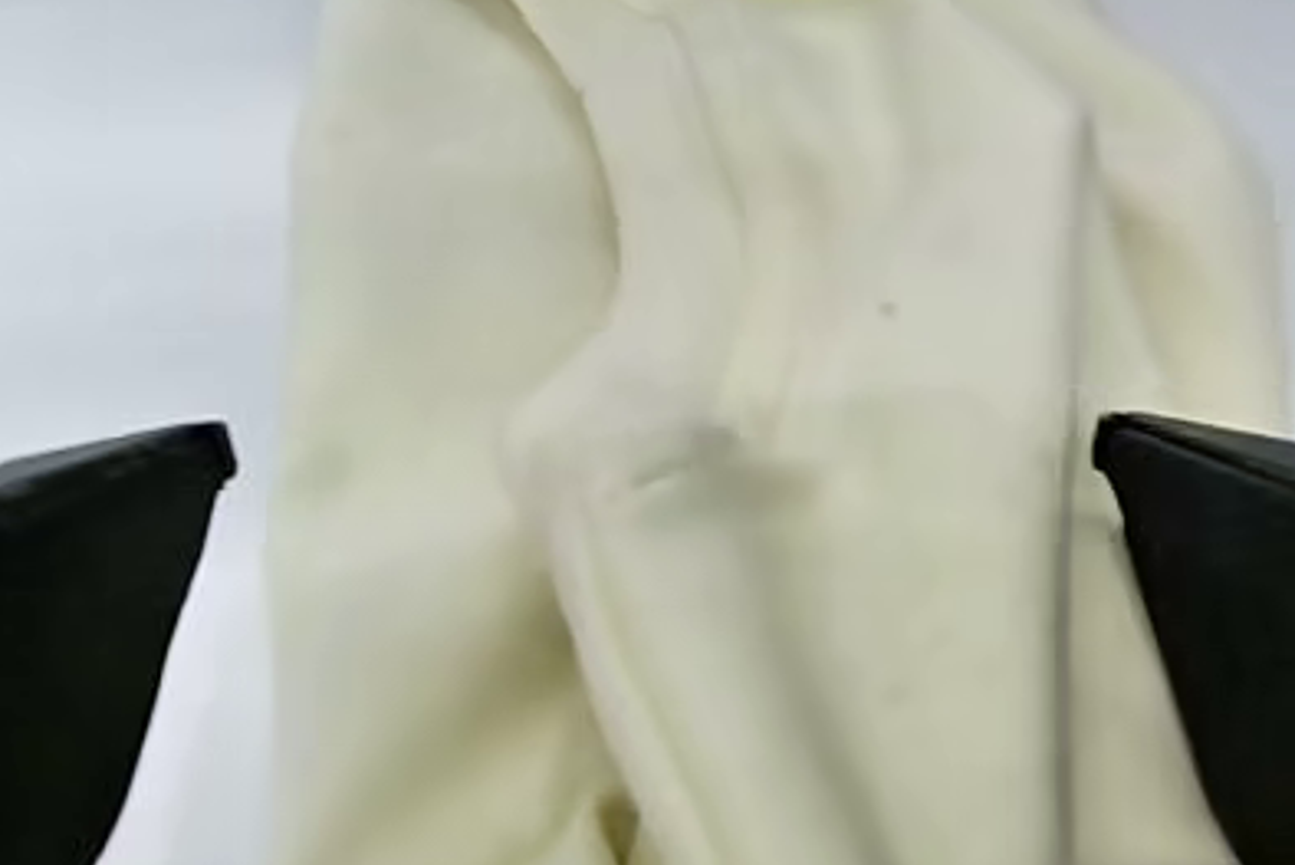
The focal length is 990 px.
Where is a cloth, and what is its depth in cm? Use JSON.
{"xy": [678, 629], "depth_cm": 8.2}
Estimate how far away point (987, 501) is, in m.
0.093
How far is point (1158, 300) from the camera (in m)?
0.119
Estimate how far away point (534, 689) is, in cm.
8.9
